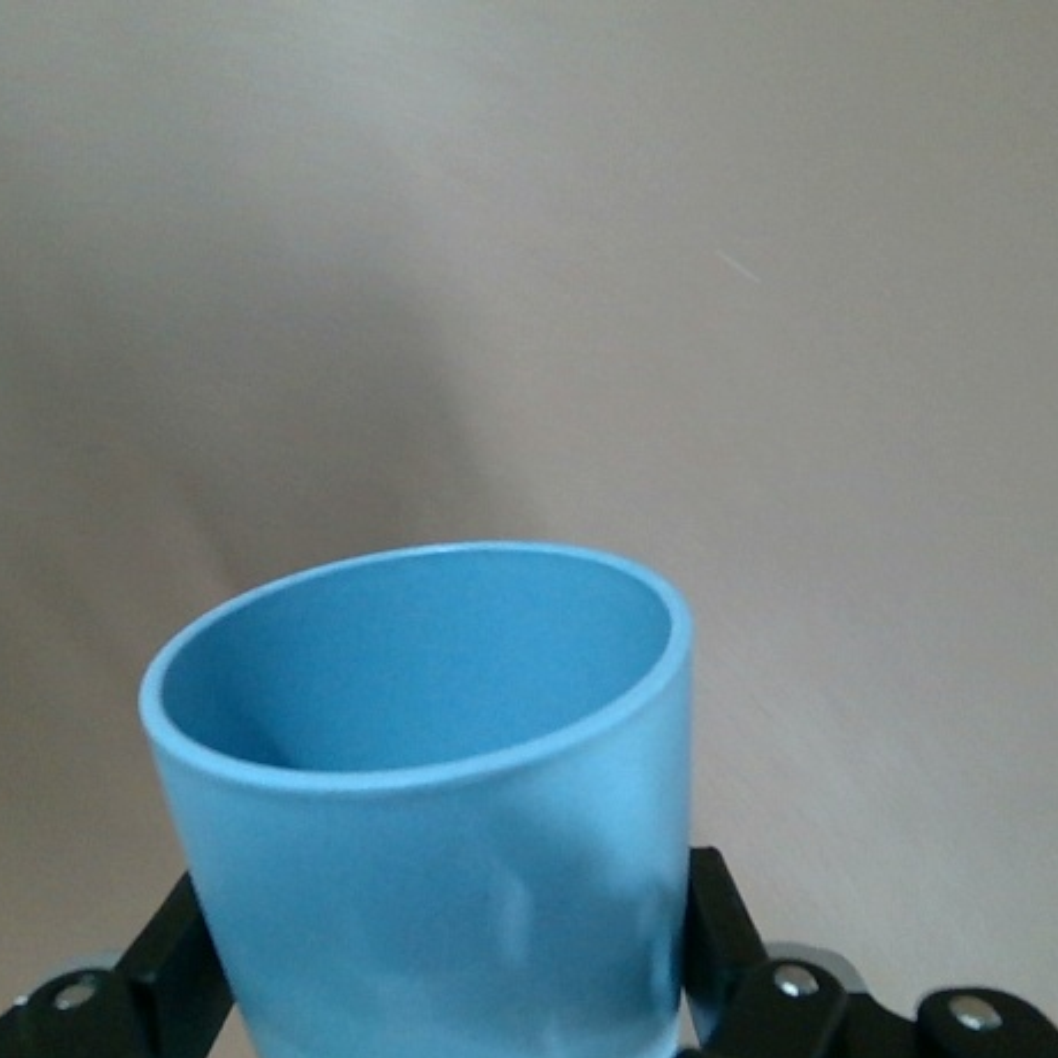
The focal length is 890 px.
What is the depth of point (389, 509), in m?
0.305
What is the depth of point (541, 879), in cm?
10.0
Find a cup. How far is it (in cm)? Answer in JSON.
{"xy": [355, 879], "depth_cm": 9.6}
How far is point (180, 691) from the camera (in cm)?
12.8
